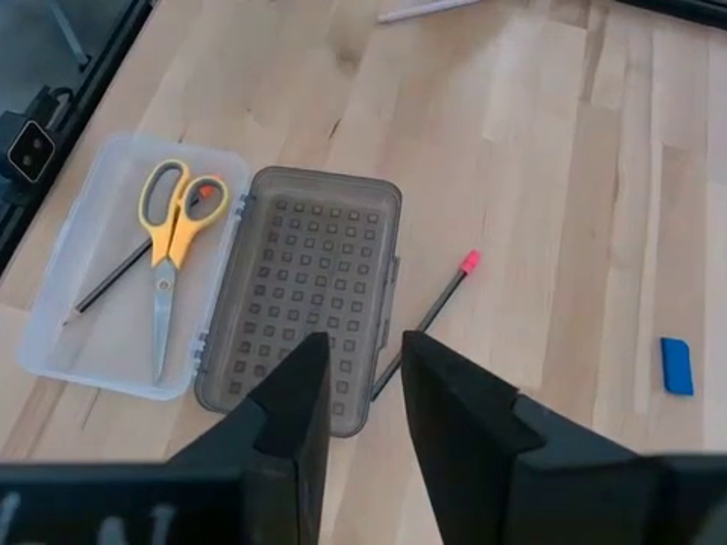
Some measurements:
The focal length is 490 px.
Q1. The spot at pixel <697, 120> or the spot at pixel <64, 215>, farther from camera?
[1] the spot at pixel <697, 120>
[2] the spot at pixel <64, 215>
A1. 1

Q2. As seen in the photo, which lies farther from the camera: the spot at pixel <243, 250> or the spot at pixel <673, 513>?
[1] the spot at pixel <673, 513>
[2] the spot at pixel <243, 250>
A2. 2

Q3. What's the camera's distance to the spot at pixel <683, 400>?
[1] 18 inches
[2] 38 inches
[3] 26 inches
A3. 1

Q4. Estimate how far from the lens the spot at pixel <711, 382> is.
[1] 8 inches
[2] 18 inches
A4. 2

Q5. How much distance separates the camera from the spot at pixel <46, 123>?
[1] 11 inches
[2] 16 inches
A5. 2

